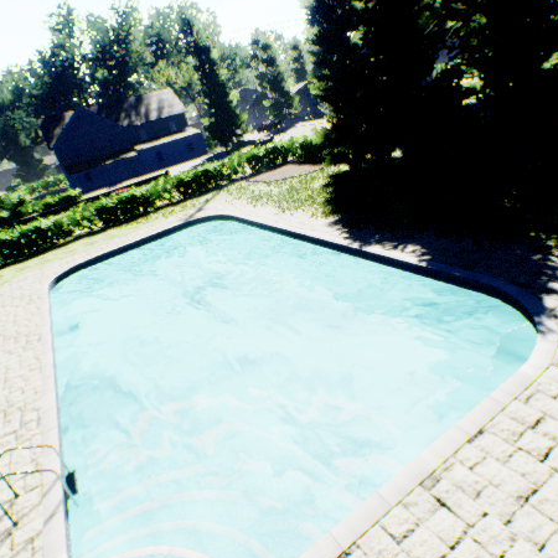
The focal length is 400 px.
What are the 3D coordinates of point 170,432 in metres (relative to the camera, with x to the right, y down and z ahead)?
(-3.01, 4.23, 11.14)

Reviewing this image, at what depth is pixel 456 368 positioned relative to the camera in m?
10.2

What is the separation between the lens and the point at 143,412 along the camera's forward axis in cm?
1238

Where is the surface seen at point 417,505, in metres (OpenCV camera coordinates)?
(1.82, 2.97, 5.36)

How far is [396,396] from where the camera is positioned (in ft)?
32.7

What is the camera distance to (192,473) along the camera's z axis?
841cm

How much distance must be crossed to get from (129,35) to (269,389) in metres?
76.7

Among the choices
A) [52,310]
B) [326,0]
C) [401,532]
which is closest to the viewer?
[401,532]

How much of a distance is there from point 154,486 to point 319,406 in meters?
4.28

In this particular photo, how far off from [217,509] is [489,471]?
438cm

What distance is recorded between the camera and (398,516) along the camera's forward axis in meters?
5.29

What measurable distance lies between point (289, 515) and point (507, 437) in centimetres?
356

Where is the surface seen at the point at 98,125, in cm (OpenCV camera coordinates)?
(-2685, -2283, 5789)

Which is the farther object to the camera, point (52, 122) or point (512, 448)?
point (52, 122)

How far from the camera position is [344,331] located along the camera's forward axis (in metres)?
13.3

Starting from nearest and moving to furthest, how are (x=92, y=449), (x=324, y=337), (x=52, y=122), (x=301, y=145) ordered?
(x=92, y=449), (x=324, y=337), (x=301, y=145), (x=52, y=122)

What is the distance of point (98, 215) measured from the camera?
27890 mm

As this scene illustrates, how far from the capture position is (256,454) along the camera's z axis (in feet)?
29.7

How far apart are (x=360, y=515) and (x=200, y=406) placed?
7324 mm

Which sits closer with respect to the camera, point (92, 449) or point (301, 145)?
point (92, 449)

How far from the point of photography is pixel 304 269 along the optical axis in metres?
17.4

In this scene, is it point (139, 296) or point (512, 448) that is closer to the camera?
point (512, 448)

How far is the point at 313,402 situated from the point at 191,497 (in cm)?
419
